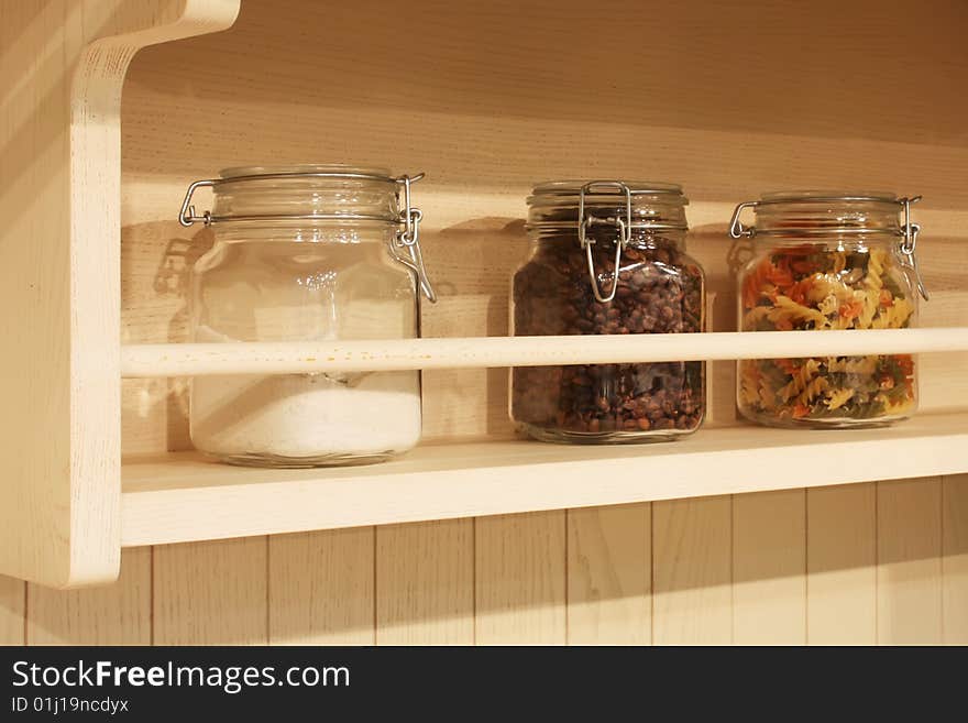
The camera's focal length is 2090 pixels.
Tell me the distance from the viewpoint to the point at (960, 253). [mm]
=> 1383mm
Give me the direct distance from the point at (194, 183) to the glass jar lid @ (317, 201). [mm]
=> 66mm
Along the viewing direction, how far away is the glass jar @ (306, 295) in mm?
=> 1062mm
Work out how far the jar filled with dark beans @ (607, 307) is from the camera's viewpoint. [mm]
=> 1131mm
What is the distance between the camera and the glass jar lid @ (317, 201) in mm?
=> 1080mm
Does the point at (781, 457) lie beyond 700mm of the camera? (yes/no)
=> yes
